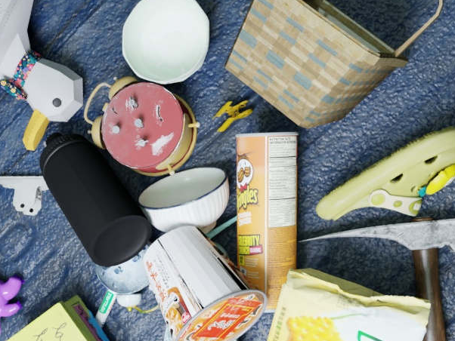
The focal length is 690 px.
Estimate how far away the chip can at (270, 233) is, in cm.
85.8
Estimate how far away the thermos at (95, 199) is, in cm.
91.2
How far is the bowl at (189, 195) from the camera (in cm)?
89.4
